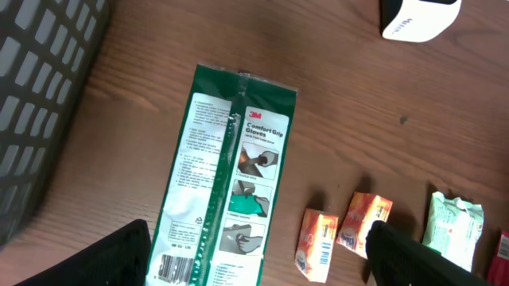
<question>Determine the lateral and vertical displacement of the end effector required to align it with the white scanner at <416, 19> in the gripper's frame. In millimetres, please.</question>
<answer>right: 221mm, up: 70mm</answer>
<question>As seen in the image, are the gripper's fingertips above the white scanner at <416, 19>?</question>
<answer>no</answer>
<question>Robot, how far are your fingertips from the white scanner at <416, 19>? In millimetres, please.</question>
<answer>398mm</answer>
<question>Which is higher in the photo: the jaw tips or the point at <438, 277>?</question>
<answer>the jaw tips</answer>
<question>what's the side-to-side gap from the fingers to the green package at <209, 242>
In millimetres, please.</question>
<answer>left: 55mm</answer>
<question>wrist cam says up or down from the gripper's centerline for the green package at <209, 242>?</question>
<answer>down</answer>
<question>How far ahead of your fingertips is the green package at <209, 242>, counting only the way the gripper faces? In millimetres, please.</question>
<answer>152mm</answer>
